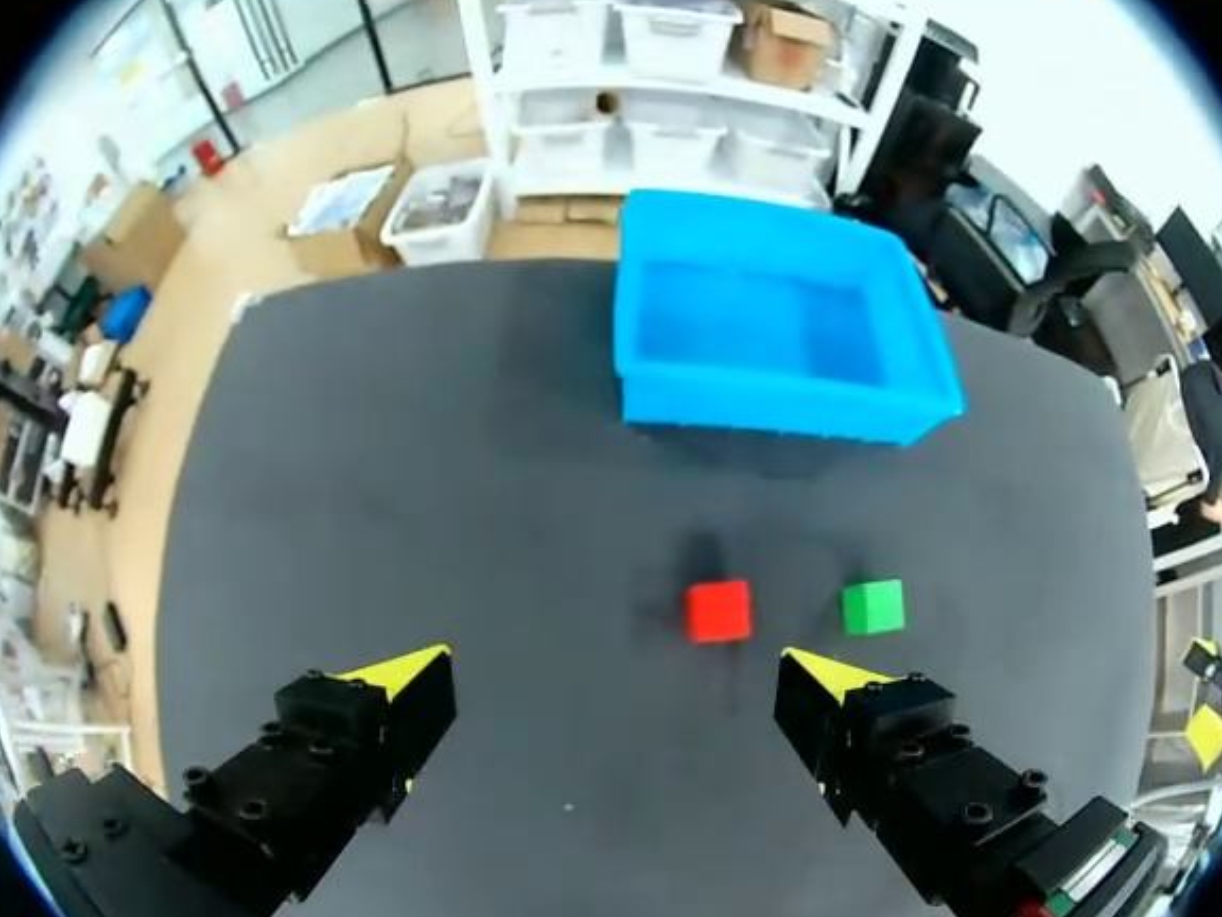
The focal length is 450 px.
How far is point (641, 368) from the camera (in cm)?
22.5
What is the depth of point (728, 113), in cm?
101.8
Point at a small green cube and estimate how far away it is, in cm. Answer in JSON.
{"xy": [873, 606], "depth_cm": 22.9}
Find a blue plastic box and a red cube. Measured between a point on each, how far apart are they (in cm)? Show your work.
Blue plastic box: pixel (762, 315), depth ~ 32.1 cm
Red cube: pixel (716, 606), depth ~ 22.9 cm
Offset in the image plane ~ 20.9 cm
Depth offset = 32.1 - 22.9 = 9.2 cm
Distance = sqrt(offset in the image plane**2 + depth offset**2) = sqrt(20.9**2 + 9.2**2) = 22.8 cm
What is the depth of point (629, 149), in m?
1.130
